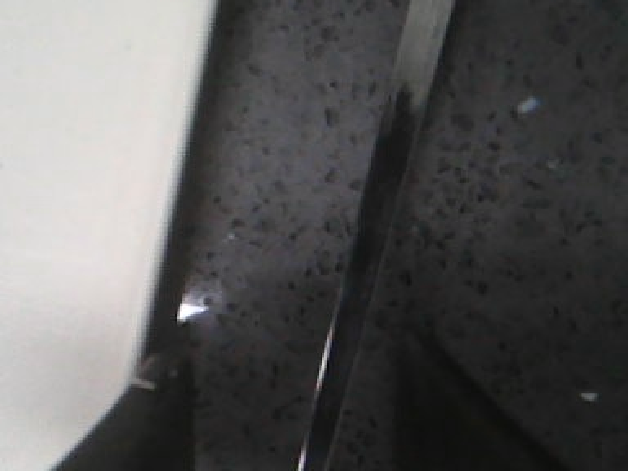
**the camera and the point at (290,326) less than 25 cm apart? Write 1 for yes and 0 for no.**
1

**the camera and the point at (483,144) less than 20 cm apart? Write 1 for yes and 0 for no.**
1

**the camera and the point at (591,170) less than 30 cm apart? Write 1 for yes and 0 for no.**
1

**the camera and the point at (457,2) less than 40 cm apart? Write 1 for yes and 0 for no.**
1

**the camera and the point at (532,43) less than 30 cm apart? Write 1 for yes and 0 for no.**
1

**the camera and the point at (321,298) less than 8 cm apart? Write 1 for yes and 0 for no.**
0

